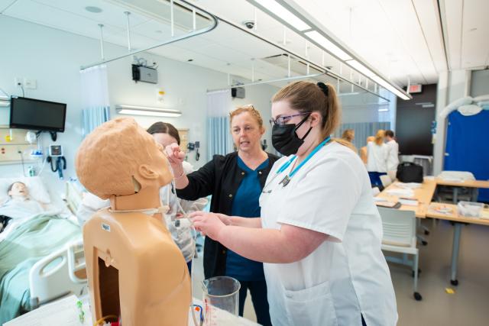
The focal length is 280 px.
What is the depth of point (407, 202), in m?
3.045
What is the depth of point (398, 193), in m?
3.576
